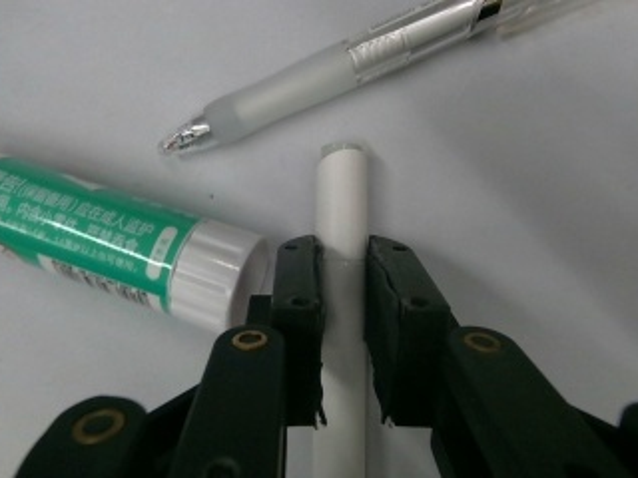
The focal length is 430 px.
How far off is the spot at (8, 146) from whoever took this picture? Use a full sentence. -> The distance from the camera to the spot at (8, 146) is 12.4cm.
What's the camera's distance to the spot at (156, 144)? Use a full sentence. -> From the lens, the spot at (156, 144) is about 11.8cm away.
Find which of the spot at (347, 423) and the spot at (403, 90) lies farther from the camera. Use a full sentence. -> Of the spot at (347, 423) and the spot at (403, 90), the one farther from the camera is the spot at (403, 90).
